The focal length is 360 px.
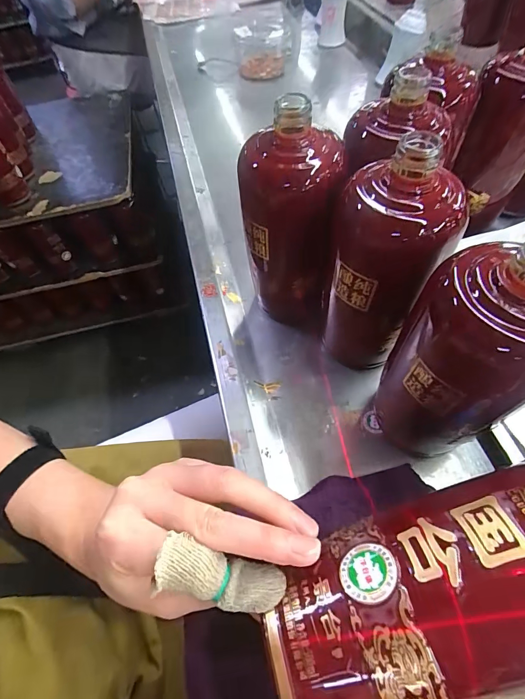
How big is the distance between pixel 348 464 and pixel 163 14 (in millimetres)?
1276

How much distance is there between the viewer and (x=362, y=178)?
0.238 metres

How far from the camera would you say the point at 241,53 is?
0.777m

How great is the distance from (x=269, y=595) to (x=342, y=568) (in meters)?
0.037

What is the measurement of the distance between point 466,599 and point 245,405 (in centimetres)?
21.3

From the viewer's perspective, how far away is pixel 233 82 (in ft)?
2.594

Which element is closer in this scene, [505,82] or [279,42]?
[505,82]

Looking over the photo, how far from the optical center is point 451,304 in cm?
19.6

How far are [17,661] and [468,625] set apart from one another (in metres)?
0.299

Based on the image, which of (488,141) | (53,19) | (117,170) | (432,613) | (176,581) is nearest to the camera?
(432,613)

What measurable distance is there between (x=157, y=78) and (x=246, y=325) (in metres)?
0.747

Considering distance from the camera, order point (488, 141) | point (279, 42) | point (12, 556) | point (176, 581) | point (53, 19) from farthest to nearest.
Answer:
point (53, 19) → point (279, 42) → point (488, 141) → point (12, 556) → point (176, 581)

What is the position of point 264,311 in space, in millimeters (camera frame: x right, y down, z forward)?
(2, -41, 387)

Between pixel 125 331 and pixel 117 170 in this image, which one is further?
pixel 125 331

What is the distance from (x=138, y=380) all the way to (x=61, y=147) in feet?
2.440

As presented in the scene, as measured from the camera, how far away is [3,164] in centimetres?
79.4

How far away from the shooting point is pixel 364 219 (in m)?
0.232

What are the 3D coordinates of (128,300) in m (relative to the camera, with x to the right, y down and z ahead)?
(-0.446, -0.163, 1.192)

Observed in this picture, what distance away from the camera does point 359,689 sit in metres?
0.158

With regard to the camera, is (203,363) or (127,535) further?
(203,363)

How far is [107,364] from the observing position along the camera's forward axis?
1289 mm

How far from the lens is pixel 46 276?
1.026 m

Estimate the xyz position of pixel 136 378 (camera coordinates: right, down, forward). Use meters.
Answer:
(-0.456, 0.104, 1.301)
